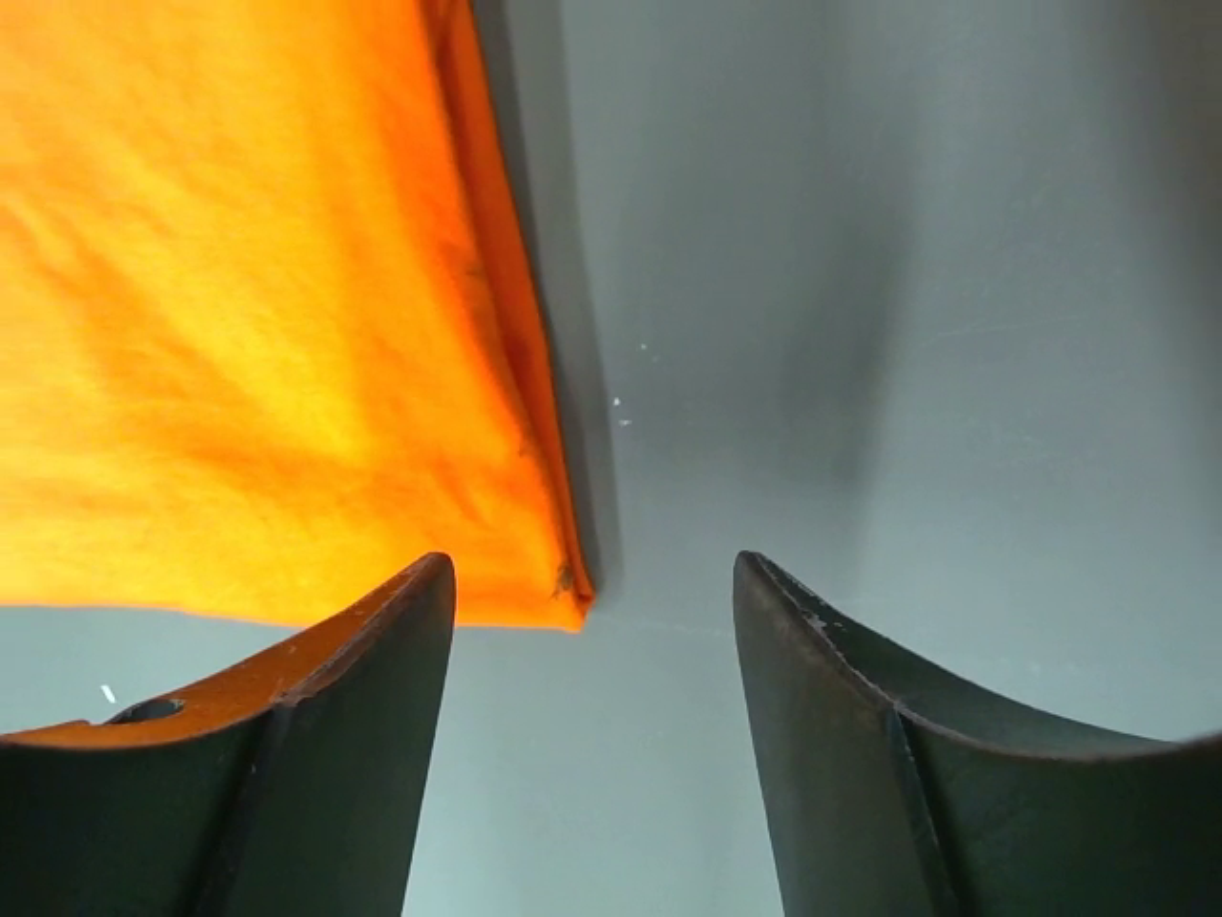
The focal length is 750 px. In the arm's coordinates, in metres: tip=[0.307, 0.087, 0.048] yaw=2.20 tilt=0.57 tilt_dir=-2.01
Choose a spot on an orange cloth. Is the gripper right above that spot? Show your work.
Orange cloth: pixel (277, 381)
Where the gripper would land: (639, 492)
Offset right in the image: about -0.084 m
Offset up in the image: about 0.026 m
Image right, in the arm's axes = (cos(yaw), sin(yaw)) = (cos(2.20), sin(2.20)) = (-0.589, 0.808)
Image up, in the arm's axes = (-sin(yaw), cos(yaw)) = (-0.808, -0.589)
Move = offset right * image right + offset up * image up = -0.084 * (-0.589, 0.808) + 0.026 * (-0.808, -0.589) = (0.028, -0.083) m
Goal = tip + move = (0.307, 0.087) + (0.028, -0.083) = (0.335, 0.004) m
Length of the move = sqrt(0.028^2 + (-0.083)^2) = 0.088 m
Lined up (within 0.02 m)? 0.088 >= 0.02, so no
